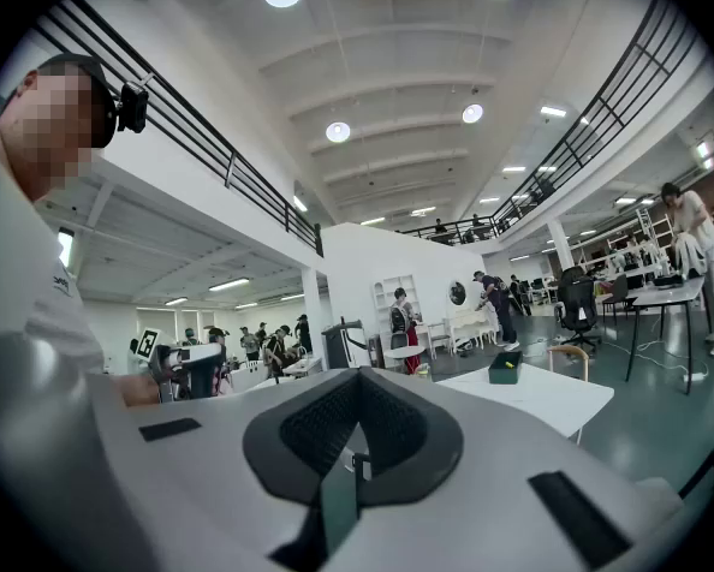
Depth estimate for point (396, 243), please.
About 415.9 centimeters.
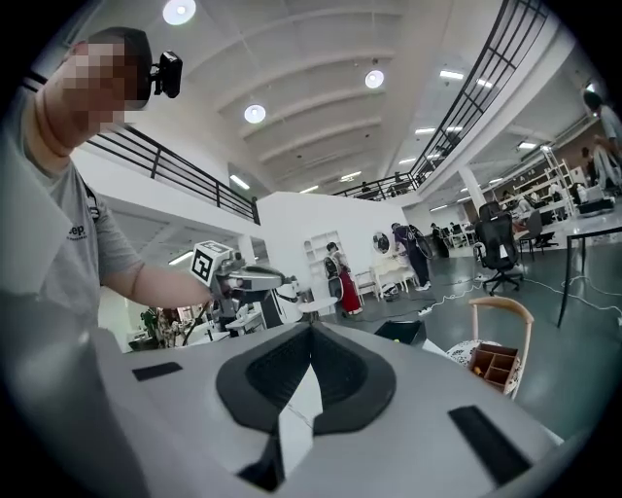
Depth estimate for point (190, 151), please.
About 221.0 centimeters.
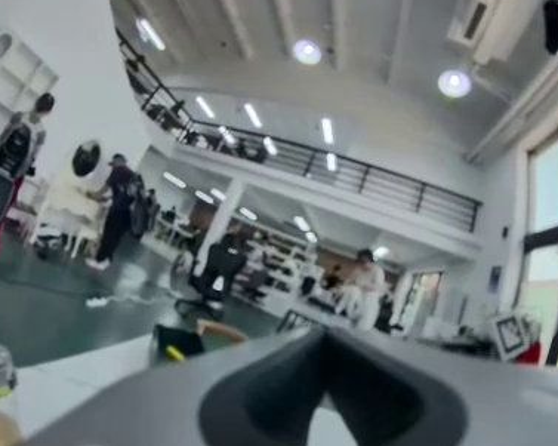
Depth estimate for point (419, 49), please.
About 318.8 centimeters.
